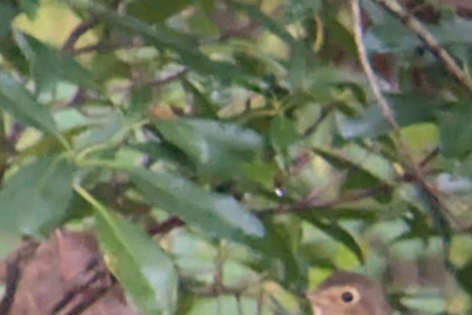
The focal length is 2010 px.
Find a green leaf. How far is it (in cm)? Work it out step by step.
Pixel: (197, 206)
Edges: (125, 172), (264, 234)
Size in the image = sqrt((264 - 125)^2 + (234 - 172)^2) = 152 px
Physical size ≈ 6.0 cm
Depth = focal length * physical size / size in the image = 2010 * 6.0 / 152 = 79.3 cm
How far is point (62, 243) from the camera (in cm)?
90.9
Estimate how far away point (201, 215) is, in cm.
79.1
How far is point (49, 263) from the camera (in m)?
0.949
